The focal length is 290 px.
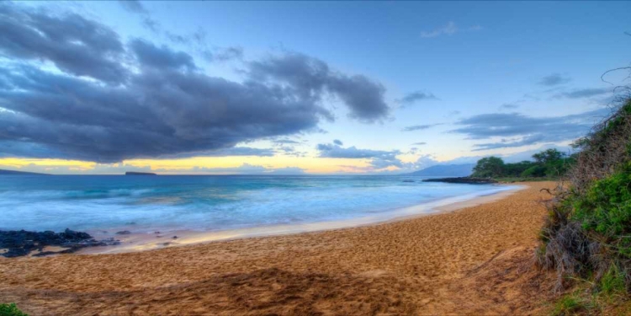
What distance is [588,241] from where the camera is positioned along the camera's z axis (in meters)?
4.19

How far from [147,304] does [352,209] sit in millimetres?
19577

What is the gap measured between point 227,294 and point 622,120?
23.4 feet

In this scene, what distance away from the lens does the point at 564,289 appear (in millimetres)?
4117

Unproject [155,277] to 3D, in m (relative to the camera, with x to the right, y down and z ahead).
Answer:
(-3.94, 2.93, 7.12)

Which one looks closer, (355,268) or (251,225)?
(355,268)

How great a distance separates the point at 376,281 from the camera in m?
5.99

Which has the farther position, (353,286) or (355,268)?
(355,268)

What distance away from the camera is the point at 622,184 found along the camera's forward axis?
3.75 m

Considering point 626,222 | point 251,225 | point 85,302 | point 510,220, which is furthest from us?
point 251,225

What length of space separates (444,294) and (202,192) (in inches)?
1792

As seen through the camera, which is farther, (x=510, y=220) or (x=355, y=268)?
(x=510, y=220)

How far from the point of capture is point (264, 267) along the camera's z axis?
7.63 metres

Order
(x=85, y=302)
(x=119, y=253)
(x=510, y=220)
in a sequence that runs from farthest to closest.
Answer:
(x=510, y=220), (x=119, y=253), (x=85, y=302)

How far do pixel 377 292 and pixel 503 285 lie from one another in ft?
7.04

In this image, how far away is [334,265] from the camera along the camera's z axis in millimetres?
7398

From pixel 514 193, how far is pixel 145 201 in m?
41.5

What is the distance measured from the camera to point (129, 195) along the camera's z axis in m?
42.1

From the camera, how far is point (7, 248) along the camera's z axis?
1199 centimetres

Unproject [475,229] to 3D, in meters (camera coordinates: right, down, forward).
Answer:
(6.56, 2.93, 11.86)

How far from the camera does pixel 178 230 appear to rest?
15680 millimetres

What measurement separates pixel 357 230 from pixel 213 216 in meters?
12.0

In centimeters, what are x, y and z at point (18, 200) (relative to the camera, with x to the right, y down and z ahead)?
(-3611, 521, 3519)
